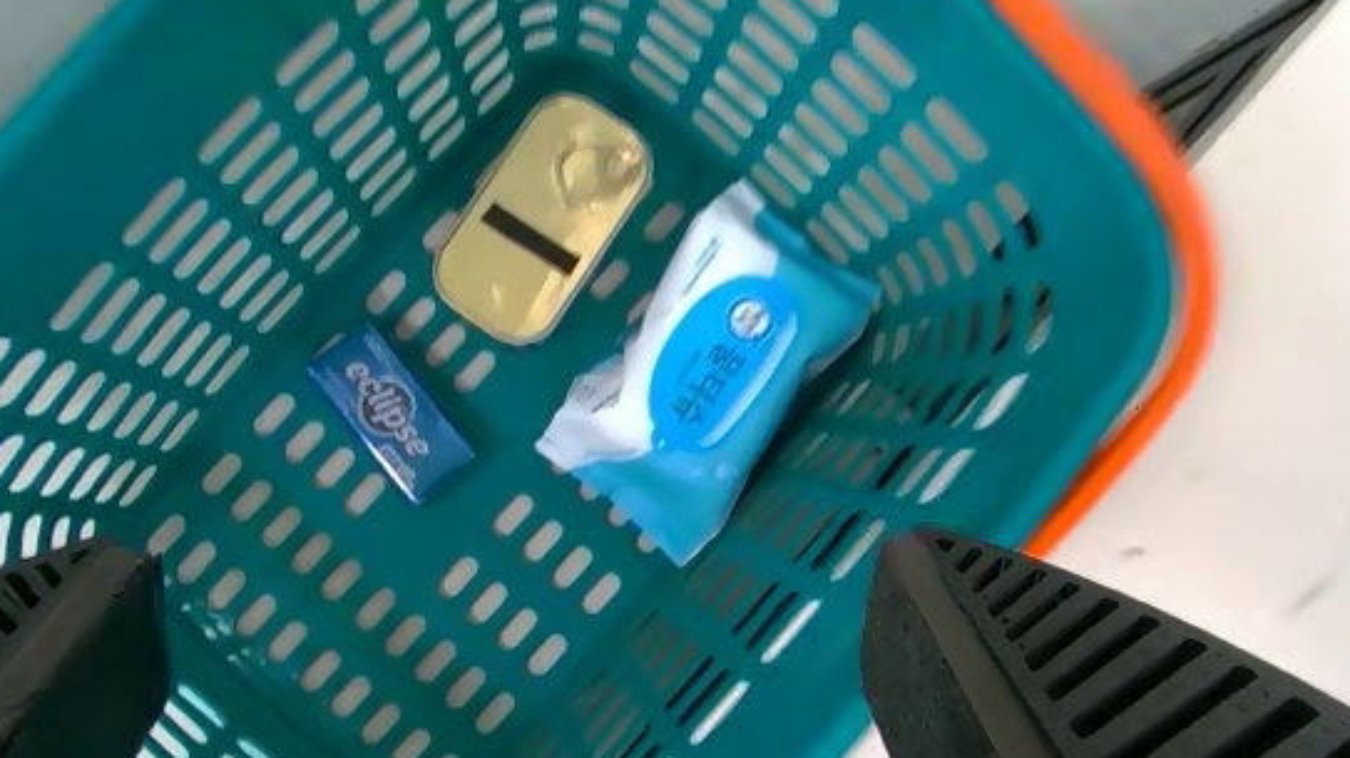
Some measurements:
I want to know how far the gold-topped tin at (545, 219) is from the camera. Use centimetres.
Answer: 39.6 centimetres.
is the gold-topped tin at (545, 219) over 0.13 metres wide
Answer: No.
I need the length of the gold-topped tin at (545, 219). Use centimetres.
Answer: 10.3 centimetres.
